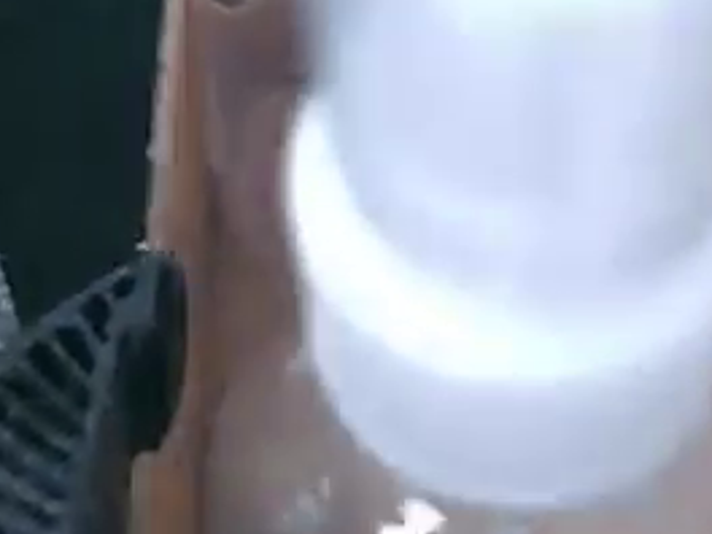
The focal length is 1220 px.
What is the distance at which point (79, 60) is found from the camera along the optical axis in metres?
0.211

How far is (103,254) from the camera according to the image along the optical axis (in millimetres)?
193

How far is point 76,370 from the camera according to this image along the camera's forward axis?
109mm

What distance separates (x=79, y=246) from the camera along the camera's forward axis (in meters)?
0.194

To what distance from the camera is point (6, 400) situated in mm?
106

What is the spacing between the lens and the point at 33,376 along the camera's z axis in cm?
10.9

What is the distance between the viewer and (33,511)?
9.6cm
